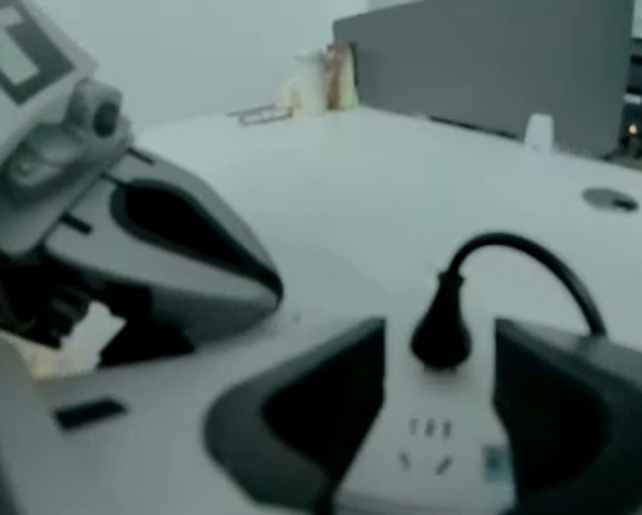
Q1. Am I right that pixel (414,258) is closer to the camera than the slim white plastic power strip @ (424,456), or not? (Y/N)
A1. N

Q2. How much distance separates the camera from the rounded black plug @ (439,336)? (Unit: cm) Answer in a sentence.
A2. Looking through the camera, the rounded black plug @ (439,336) is about 12.8 cm away.

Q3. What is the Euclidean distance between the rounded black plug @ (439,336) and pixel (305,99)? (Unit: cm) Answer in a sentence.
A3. A string stretched from the rounded black plug @ (439,336) to pixel (305,99) would measure 78.3 cm.

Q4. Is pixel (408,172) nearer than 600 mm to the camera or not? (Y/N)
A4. Y

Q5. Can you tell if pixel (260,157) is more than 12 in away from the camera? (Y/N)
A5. Y

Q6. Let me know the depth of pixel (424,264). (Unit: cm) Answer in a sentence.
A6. The z-distance from the camera to pixel (424,264) is 22.9 cm.

